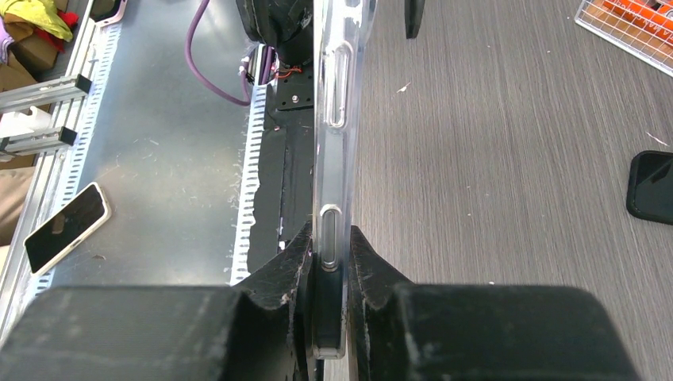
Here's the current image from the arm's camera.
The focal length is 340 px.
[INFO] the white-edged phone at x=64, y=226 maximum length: 17 cm
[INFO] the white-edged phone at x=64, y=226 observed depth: 57 cm
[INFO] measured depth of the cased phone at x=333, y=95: 8 cm
